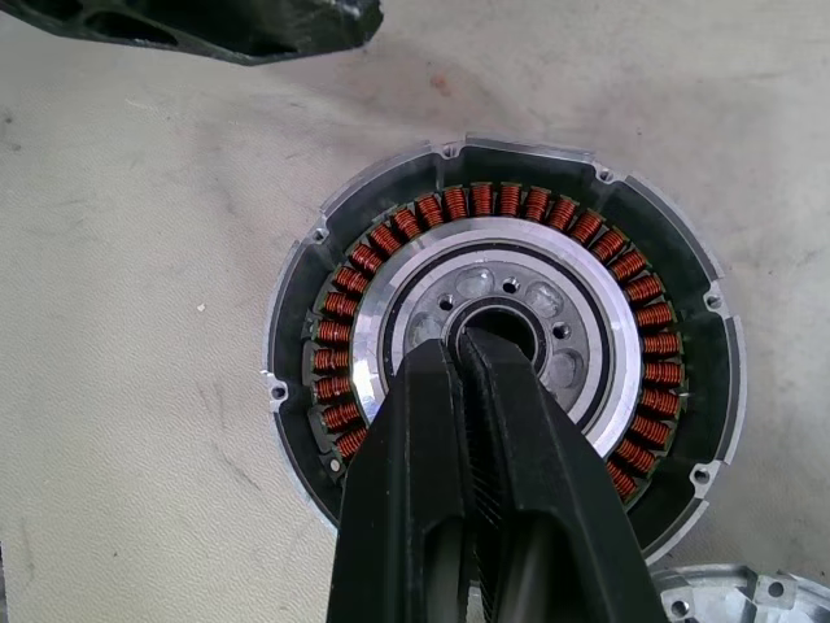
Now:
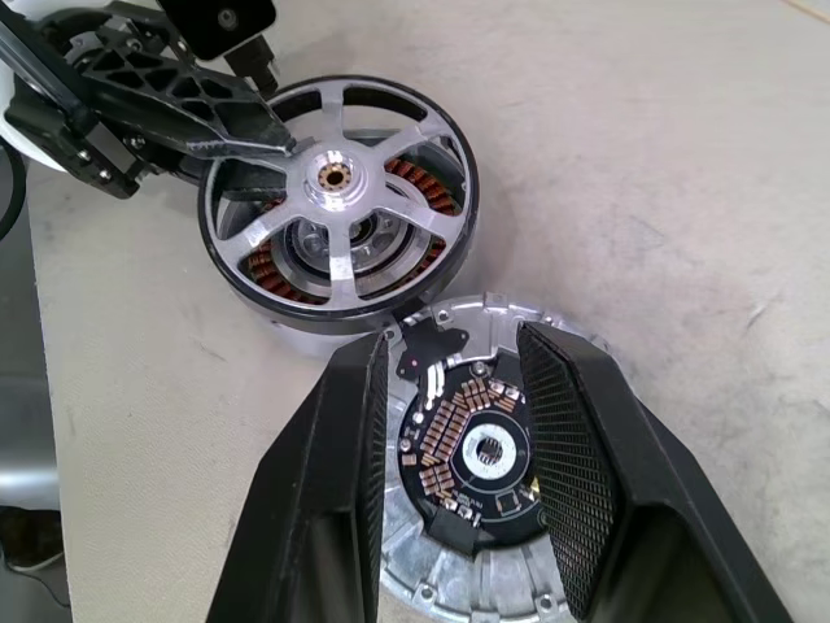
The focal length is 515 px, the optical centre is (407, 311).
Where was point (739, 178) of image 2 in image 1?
out of view
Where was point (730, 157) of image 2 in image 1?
out of view
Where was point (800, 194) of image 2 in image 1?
out of view
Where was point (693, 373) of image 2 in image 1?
out of view
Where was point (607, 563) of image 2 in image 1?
on the gripper
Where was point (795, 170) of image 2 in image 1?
out of view
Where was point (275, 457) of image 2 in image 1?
on the gripper
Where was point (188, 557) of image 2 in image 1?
out of view
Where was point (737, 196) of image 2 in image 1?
out of view
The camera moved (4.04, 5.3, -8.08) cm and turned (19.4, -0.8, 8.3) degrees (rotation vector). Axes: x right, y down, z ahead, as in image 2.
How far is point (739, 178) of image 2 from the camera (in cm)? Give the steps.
Match in image 1: out of view, so can't triangulate
Depth by eye ~ 20.5 cm
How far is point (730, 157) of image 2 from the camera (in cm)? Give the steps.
Match in image 1: out of view, so can't triangulate
Depth by eye ~ 20.9 cm
